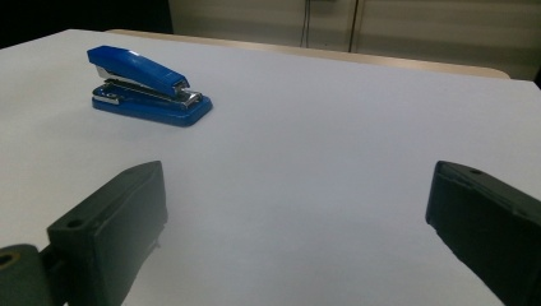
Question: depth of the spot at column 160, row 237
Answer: 172 millimeters

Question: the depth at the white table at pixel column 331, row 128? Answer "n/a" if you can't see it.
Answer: 262 millimeters

